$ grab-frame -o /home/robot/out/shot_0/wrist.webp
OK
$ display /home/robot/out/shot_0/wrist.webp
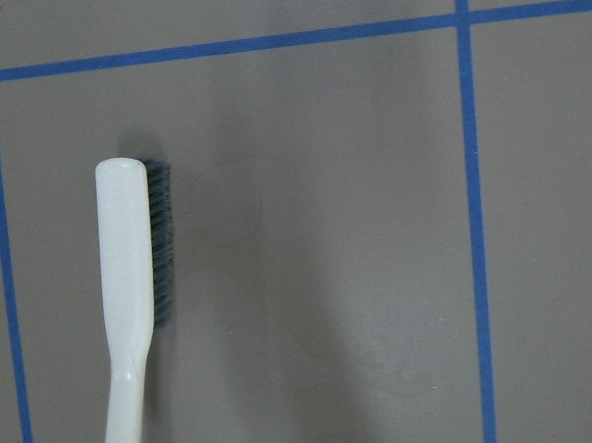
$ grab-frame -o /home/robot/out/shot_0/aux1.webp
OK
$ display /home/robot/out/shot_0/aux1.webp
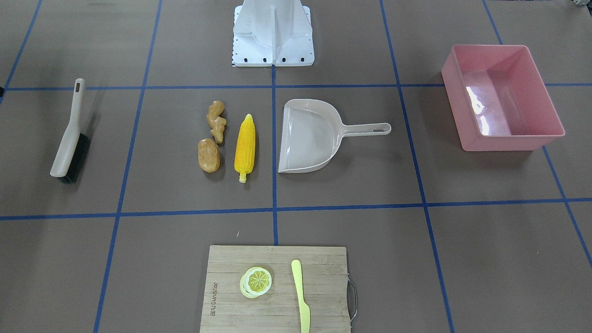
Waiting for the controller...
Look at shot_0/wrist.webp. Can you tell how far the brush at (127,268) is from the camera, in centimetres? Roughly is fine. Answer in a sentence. The brush at (127,268) appears at a camera distance of 33 centimeters.
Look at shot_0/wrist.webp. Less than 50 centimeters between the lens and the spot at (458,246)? yep
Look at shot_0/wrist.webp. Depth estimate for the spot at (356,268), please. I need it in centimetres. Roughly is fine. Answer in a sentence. Looking through the camera, the spot at (356,268) is about 34 centimeters away.
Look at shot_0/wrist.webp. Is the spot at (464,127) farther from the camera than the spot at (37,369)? nope
